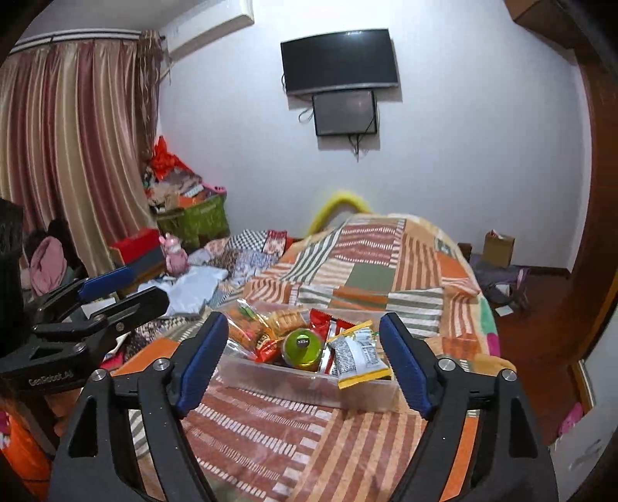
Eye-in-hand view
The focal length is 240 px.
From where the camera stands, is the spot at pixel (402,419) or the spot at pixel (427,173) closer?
The spot at pixel (402,419).

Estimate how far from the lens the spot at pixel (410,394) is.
77 millimeters.

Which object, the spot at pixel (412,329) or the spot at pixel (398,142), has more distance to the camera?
The spot at pixel (398,142).

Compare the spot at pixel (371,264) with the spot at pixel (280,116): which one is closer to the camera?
The spot at pixel (371,264).

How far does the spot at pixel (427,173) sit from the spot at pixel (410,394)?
1600 millimeters.

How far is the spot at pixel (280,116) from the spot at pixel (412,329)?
1597 millimeters.

